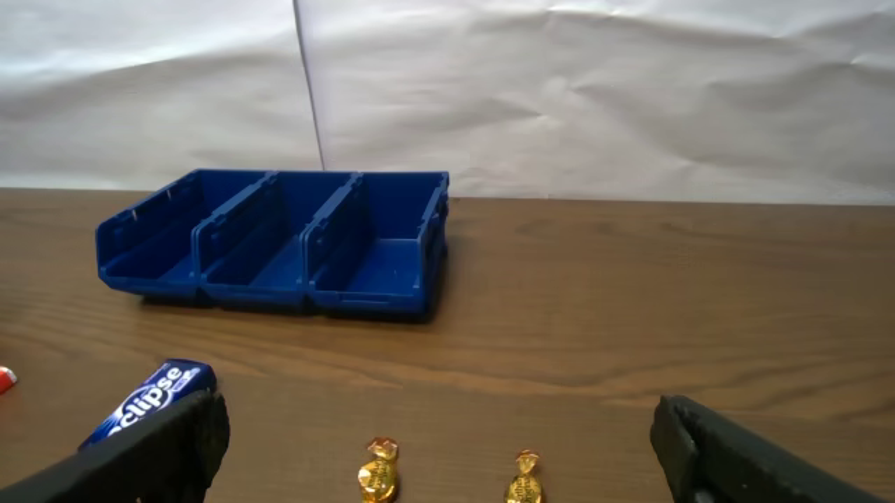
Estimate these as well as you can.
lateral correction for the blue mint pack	left
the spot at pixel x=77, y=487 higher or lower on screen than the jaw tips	lower
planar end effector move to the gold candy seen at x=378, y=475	4.0 centimetres to the left; 15.9 centimetres down
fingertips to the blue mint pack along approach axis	16.1 centimetres
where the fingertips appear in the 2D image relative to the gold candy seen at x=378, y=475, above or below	above
